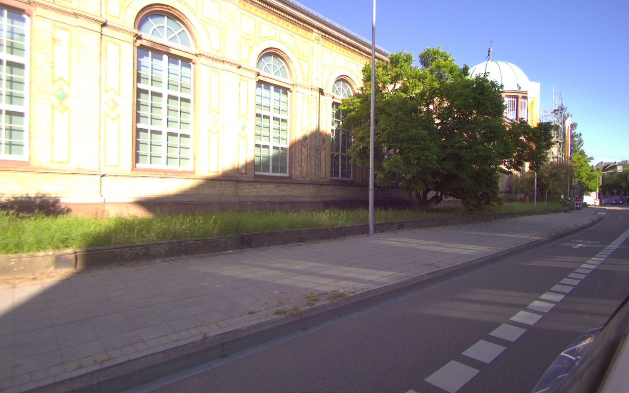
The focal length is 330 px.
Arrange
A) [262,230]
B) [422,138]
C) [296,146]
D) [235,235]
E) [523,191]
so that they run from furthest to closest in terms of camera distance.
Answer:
1. [523,191]
2. [296,146]
3. [422,138]
4. [262,230]
5. [235,235]

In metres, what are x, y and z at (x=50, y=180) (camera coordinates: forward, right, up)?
(9.67, -7.72, 0.36)

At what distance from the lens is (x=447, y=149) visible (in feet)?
55.4

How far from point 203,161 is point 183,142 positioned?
1023 mm

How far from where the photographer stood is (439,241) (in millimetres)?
9516

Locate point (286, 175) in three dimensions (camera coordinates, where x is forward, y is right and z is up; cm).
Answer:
(1605, -117, 83)

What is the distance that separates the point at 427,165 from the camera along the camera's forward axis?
13.0 metres

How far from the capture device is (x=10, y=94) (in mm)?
9471

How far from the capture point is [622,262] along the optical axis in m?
7.65

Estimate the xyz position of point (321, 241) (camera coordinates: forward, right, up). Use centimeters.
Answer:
(862, 29, -125)

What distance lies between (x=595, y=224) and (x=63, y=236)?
80.0ft

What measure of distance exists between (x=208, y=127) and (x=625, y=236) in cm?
1697

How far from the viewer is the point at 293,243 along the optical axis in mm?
8235

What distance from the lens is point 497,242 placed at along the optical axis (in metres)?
9.76

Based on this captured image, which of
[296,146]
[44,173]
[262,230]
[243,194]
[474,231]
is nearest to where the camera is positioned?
[262,230]

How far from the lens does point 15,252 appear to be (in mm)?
4996

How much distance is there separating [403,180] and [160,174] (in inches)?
375

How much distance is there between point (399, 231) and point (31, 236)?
9564 millimetres

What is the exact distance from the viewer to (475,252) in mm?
8124

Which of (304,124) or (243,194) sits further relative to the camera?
(304,124)

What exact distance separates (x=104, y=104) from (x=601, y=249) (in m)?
15.9

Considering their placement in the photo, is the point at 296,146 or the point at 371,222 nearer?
the point at 371,222

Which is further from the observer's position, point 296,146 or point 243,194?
point 296,146
